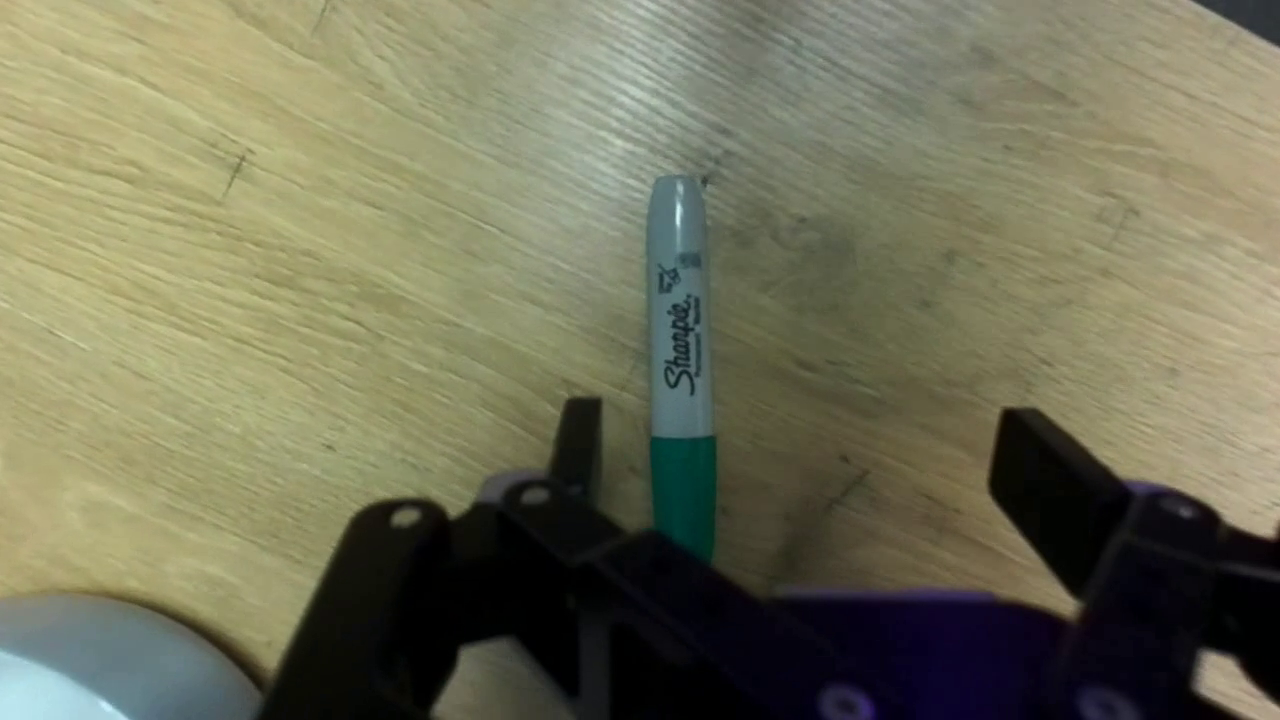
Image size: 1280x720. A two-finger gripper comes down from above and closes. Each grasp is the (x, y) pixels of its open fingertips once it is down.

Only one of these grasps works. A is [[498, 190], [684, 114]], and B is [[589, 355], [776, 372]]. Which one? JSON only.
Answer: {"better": "B", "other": "misses"}

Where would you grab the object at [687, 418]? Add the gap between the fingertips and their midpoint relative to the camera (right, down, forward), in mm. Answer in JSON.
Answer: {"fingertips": [[619, 364], [742, 360]], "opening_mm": 42, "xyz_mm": [12, 0, 251]}

